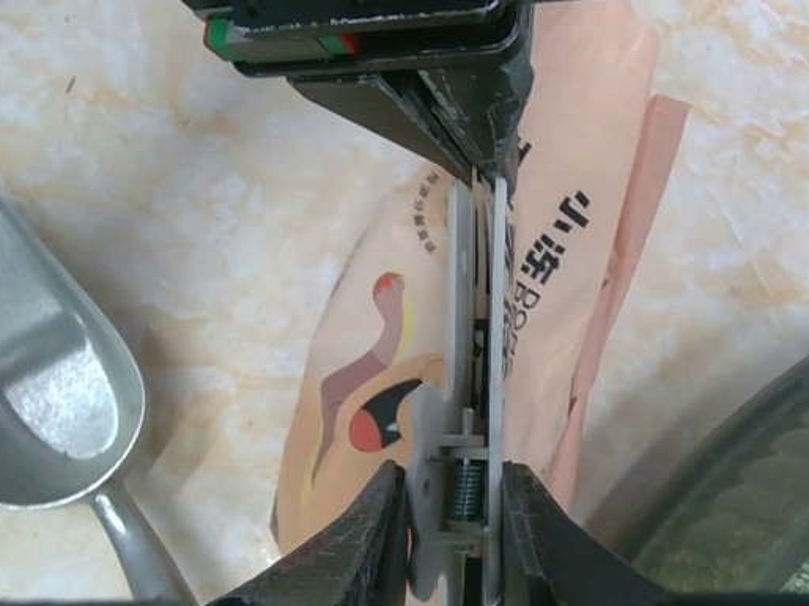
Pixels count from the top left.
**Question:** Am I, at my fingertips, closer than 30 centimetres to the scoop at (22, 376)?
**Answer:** Yes.

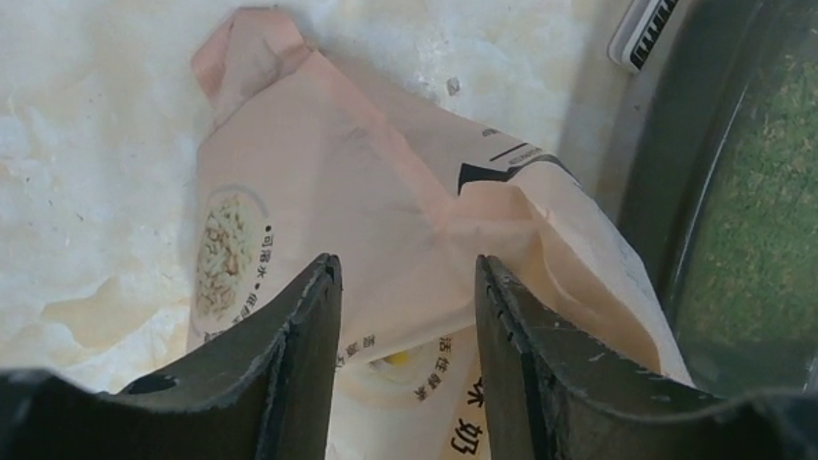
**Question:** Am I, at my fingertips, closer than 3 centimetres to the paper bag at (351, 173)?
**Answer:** No.

